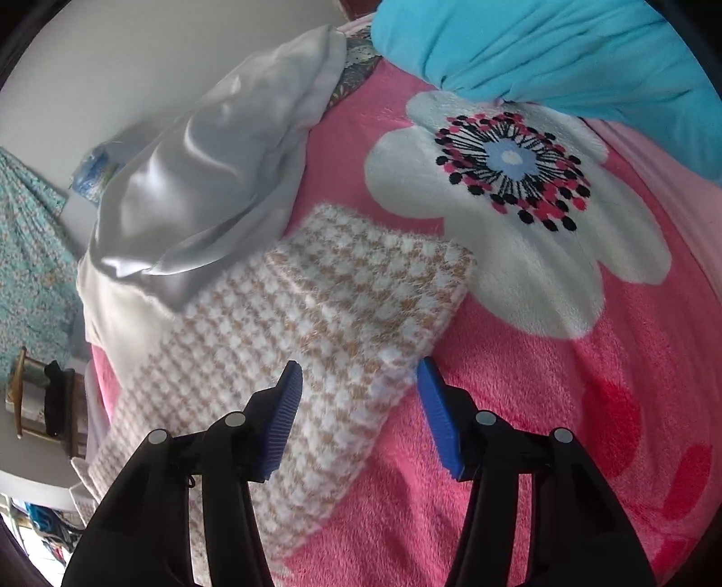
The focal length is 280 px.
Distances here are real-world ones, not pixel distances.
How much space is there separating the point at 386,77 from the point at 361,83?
0.031 meters

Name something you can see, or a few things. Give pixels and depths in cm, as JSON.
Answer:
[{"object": "pink blanket", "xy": [564, 407], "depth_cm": 9.1}, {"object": "sweater sleeve", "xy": [325, 307], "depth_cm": 14.4}]

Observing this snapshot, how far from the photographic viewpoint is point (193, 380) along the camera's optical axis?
14.9 centimetres

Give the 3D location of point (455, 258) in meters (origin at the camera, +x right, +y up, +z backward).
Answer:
(0.049, 0.021, -0.132)

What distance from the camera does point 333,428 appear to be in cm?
11.9

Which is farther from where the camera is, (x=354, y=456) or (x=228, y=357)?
(x=228, y=357)

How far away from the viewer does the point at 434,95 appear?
205 millimetres

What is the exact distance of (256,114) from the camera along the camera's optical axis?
217 mm

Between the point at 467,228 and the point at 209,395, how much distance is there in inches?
7.07

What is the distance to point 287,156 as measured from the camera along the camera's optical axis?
22.1 centimetres

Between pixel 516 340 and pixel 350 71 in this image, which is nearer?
pixel 516 340

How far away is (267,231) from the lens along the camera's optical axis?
0.613ft

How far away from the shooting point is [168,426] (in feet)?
0.458

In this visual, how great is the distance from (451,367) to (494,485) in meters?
0.069

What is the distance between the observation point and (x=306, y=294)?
5.98 inches

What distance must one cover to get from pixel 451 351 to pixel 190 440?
112mm

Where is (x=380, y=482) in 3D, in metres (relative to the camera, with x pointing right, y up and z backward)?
(0.011, -0.086, -0.110)

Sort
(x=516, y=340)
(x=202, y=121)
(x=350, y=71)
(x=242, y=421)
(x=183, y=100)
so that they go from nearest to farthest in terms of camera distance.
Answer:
(x=242, y=421), (x=516, y=340), (x=202, y=121), (x=350, y=71), (x=183, y=100)
